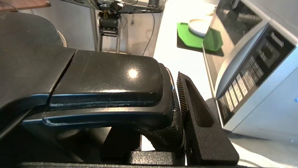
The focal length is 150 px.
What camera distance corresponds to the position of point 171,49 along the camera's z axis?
0.766 m

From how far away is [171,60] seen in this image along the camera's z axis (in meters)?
0.693

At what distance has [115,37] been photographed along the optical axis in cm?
132.2

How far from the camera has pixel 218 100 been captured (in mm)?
465

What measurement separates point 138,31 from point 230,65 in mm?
1266

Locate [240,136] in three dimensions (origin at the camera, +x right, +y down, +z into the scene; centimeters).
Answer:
(24.9, 14.1, 41.2)

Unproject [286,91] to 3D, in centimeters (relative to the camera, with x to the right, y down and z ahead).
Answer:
(26.5, 1.1, 29.0)

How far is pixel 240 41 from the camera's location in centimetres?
36.3

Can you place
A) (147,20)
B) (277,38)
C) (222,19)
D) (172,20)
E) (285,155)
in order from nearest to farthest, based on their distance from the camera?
(277,38) < (285,155) < (222,19) < (172,20) < (147,20)

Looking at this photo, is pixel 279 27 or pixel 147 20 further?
pixel 147 20

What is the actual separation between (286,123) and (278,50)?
0.201 meters

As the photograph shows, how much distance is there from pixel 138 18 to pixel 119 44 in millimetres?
305

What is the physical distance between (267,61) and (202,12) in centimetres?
107.2

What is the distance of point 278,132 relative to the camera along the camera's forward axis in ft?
1.237

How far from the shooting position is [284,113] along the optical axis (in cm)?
33.2

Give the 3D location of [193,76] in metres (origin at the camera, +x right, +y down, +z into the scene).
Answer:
(0.180, -0.036, 0.621)

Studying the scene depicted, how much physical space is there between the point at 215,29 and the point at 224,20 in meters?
0.087

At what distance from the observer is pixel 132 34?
1543 millimetres

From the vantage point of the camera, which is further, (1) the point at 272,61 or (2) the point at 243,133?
(2) the point at 243,133

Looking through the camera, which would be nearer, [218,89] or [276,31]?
[276,31]

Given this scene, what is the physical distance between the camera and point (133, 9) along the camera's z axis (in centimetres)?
116.6

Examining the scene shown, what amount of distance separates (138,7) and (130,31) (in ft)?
1.238

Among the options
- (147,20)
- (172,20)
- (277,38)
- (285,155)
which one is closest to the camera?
(277,38)
